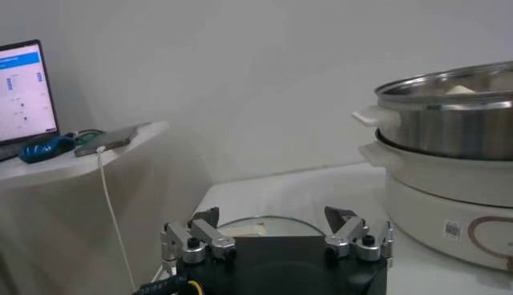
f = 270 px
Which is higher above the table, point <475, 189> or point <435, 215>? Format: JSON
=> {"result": "point <475, 189>"}
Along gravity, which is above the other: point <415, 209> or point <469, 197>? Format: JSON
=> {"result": "point <469, 197>"}
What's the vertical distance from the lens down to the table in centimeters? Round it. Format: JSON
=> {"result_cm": 28}
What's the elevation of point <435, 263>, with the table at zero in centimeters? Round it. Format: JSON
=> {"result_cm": 0}
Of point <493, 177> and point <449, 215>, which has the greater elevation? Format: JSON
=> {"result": "point <493, 177>"}
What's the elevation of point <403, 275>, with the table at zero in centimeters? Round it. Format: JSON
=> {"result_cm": 0}
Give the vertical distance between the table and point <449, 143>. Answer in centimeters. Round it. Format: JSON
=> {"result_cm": 16}
